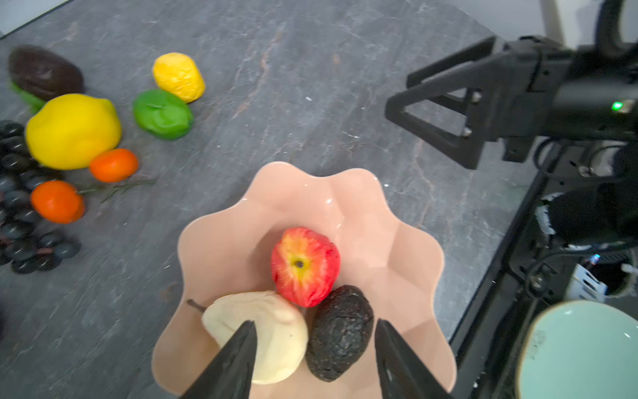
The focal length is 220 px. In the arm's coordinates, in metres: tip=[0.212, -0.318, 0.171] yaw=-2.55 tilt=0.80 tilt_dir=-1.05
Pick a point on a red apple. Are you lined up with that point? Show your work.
Red apple: at (304, 259)
Spot straight below the gripper: (305, 307)
Offset right in the image ≈ -0.002 m
Offset up in the image ≈ 0.037 m
Image right, in the arm's axes = (cos(yaw), sin(yaw)) = (cos(-2.55), sin(-2.55)) = (-0.830, -0.558)
Image up, in the arm's axes = (-sin(yaw), cos(yaw)) = (0.558, -0.830)
Move = offset right × image right + offset up × image up = -0.002 × (-0.830, -0.558) + 0.037 × (0.558, -0.830) = (0.022, -0.030) m
New position = tip + move = (0.212, -0.318) + (0.022, -0.030) = (0.234, -0.348) m
Length of the move = √(0.022² + (-0.030)²) = 0.037 m
Lined up (within 0.02 m)? 0.037 ≥ 0.02, so no
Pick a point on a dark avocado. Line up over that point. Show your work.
Dark avocado: at (342, 327)
Spot straight below the gripper: (305, 307)
Offset right in the image ≈ 0.032 m
Offset up in the image ≈ -0.015 m
Image right, in the arm's axes = (cos(yaw), sin(yaw)) = (cos(-2.55), sin(-2.55)) = (-0.830, -0.558)
Image up, in the arm's axes = (-sin(yaw), cos(yaw)) = (0.558, -0.830)
Move = offset right × image right + offset up × image up = 0.032 × (-0.830, -0.558) + (-0.015) × (0.558, -0.830) = (-0.035, -0.005) m
New position = tip + move = (0.212, -0.318) + (-0.035, -0.005) = (0.177, -0.323) m
Length of the move = √((-0.035)² + (-0.005)²) = 0.035 m
Lined up to begin with (within 0.02 m)? 0.035 ≥ 0.02, so no
